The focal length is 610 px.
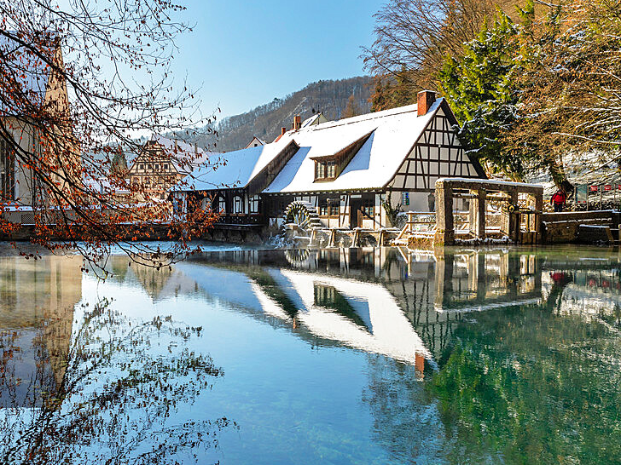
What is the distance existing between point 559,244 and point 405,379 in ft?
80.9

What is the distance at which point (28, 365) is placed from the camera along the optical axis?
6.28 metres

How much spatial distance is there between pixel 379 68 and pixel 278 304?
36029mm

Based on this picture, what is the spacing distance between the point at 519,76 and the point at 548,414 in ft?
80.7

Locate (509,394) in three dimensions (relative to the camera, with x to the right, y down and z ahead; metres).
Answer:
(1.83, 1.50, 5.76)

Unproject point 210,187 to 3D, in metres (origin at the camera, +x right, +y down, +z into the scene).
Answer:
(-6.64, -2.96, 40.35)

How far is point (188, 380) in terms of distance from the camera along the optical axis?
5990mm

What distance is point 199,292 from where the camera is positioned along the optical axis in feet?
40.5

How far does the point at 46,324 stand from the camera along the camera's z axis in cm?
847

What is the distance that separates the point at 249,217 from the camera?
38.8 metres

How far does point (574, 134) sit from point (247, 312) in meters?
15.1

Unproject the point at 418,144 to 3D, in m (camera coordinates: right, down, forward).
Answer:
(5.66, -4.65, 33.01)

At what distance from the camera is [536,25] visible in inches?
861

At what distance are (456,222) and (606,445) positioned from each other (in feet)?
87.2

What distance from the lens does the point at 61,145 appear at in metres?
6.49

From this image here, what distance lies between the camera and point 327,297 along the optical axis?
11.6 m

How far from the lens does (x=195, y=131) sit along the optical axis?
275 inches

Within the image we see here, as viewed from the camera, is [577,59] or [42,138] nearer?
[42,138]

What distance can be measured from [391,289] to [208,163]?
585 centimetres

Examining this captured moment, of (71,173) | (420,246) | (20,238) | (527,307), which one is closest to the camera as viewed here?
(71,173)

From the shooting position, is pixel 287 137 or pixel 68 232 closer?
pixel 68 232

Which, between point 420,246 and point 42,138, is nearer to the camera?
point 42,138

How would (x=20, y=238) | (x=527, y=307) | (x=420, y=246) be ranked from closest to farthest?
1. (x=527, y=307)
2. (x=420, y=246)
3. (x=20, y=238)
